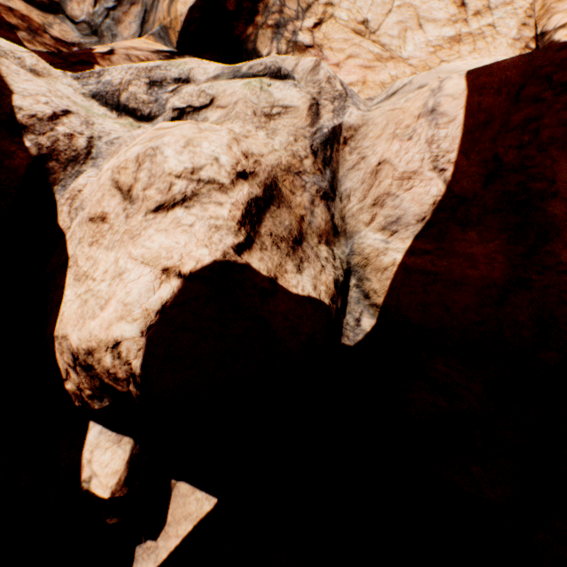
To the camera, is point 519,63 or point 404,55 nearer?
point 519,63

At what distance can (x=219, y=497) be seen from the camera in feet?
10.7

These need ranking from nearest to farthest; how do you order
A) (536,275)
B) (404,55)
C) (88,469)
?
(536,275)
(88,469)
(404,55)

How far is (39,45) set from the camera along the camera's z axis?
38.9 feet

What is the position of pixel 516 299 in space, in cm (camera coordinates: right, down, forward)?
(198, 13, 242)

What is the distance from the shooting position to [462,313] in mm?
2693

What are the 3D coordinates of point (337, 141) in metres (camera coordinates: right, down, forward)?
(0.76, -1.99, 3.97)

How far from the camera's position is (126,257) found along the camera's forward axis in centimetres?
260

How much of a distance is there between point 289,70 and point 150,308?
14.3 feet

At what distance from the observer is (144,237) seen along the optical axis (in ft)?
8.36

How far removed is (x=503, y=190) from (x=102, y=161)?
5689mm

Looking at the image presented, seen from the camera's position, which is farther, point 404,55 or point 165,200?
point 404,55

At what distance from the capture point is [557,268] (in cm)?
226

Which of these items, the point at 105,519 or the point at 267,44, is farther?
the point at 267,44

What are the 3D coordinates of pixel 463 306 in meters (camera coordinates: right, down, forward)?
(1.71, 0.22, 2.69)

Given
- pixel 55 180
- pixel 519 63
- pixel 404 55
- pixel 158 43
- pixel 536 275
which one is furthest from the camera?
pixel 404 55

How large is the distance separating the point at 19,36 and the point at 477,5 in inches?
758

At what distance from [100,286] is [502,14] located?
18.9m

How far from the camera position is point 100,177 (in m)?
3.42

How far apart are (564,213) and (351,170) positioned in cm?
223

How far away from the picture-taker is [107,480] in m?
2.99

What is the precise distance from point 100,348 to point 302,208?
2572 mm

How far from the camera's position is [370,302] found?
350 cm
